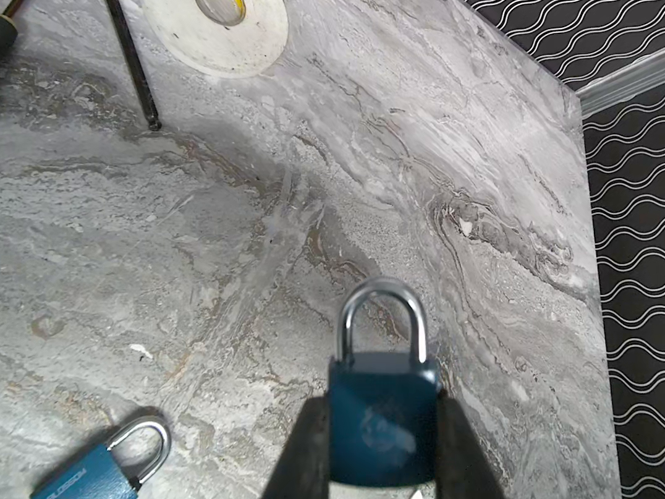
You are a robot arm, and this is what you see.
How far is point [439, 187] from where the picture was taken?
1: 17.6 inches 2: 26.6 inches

1: 17.6 inches

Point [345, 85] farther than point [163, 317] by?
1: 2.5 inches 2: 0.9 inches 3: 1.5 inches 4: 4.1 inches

4: 4.1 inches

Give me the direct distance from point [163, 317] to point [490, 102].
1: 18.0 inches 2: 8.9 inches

1: 18.0 inches

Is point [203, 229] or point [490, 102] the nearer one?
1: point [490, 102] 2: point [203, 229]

2: point [203, 229]

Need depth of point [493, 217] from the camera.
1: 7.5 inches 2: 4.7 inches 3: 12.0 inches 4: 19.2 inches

4: 19.2 inches

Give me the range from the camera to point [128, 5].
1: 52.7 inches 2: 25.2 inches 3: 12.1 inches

3: 12.1 inches

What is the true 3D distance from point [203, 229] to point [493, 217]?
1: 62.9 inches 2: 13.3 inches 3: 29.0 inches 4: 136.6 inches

2: 13.3 inches

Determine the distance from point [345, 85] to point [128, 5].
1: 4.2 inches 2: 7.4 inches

2: 7.4 inches

